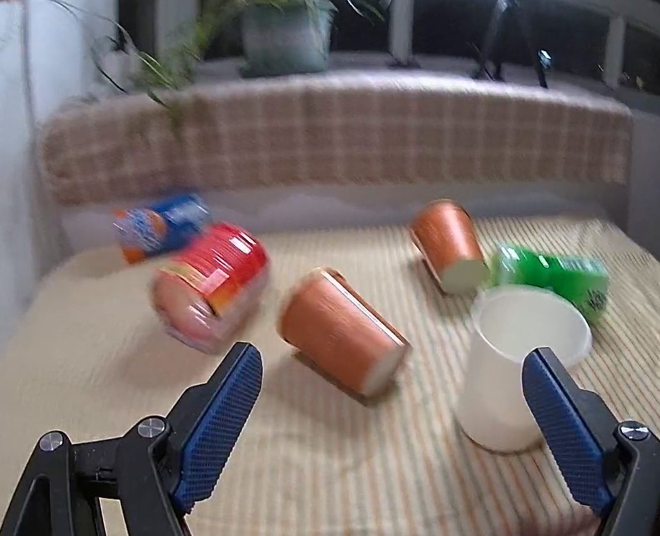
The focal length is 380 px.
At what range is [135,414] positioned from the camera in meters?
0.261

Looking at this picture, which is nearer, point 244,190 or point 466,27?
point 244,190

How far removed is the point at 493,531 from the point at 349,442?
113mm

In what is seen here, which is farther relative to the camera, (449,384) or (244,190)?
(244,190)

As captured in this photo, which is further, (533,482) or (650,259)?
(650,259)

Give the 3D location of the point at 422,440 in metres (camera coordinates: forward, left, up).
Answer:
(0.239, -0.059, -0.118)

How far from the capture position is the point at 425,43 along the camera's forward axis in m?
1.034

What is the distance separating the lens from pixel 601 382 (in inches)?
9.99

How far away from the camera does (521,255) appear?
0.316m

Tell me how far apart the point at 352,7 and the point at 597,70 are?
0.974 metres

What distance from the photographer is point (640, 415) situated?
0.216m

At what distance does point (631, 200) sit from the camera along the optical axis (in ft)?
1.744

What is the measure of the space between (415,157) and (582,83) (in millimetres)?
1158

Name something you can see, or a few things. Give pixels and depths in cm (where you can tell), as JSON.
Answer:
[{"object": "green bottle", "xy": [555, 278], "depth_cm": 30.3}, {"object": "blue packet", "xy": [162, 225], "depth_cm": 43.8}, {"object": "white paper cup", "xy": [518, 365]}, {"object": "red can", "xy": [215, 284], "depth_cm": 29.8}]

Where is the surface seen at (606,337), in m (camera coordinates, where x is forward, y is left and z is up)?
(0.295, -0.261, -0.072)

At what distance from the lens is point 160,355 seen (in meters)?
0.316

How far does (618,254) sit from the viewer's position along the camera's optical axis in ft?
1.325

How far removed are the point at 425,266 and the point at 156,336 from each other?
293mm
